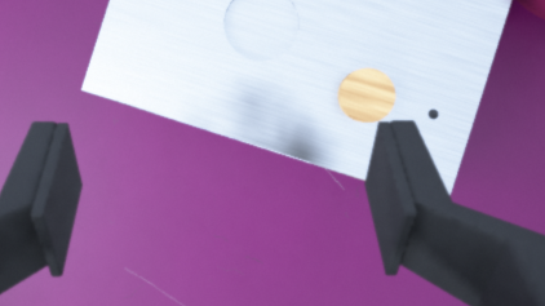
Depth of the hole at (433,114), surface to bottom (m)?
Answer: 0.009
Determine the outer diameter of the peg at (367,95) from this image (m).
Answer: 0.026
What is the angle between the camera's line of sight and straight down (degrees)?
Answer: 5
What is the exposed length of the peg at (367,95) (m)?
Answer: 0.008
